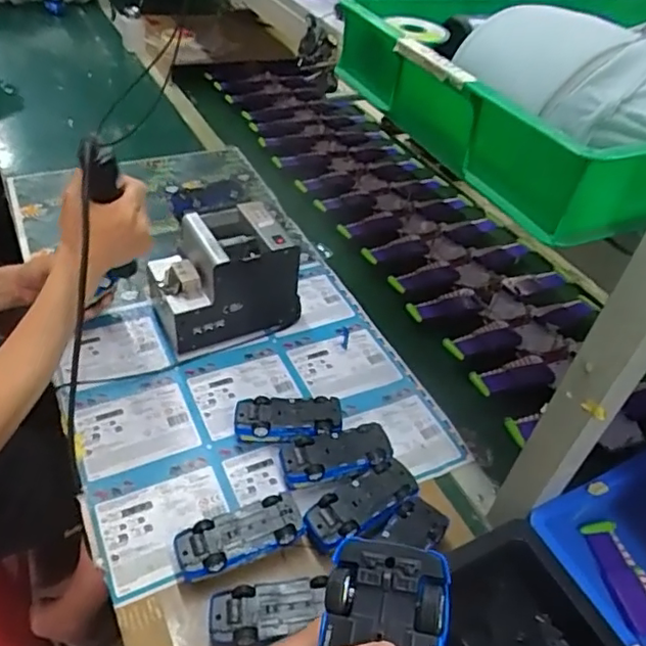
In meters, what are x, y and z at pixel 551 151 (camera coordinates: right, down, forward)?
(0.167, -0.125, 0.435)

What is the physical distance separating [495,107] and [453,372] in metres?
0.479

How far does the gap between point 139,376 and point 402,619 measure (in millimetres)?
610

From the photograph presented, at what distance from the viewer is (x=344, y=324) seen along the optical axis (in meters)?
0.917

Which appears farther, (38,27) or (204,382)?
(38,27)

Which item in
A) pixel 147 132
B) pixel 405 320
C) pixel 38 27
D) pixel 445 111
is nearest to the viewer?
pixel 445 111

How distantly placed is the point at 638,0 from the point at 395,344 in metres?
0.720

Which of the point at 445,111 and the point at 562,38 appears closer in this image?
the point at 445,111

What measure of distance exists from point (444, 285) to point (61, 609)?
2.937 ft

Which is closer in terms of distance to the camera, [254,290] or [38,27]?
[254,290]

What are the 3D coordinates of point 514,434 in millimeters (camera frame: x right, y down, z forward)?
(250, 146, 778)

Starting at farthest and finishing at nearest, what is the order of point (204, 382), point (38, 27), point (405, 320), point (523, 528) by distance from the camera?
point (38, 27)
point (405, 320)
point (204, 382)
point (523, 528)

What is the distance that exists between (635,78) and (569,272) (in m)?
0.625

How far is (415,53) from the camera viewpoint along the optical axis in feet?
1.743

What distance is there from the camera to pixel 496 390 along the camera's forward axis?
2.762 feet

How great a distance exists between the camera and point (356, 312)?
0.947m

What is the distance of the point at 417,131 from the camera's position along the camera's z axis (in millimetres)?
557

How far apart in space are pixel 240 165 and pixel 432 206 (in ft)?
1.321

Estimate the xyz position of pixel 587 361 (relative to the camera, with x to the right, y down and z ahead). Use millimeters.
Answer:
(220, 32, 495)

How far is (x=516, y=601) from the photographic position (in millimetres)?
574

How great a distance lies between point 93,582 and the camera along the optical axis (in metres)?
1.106

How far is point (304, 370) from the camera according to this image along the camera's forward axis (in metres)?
0.837

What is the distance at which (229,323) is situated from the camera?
835 mm
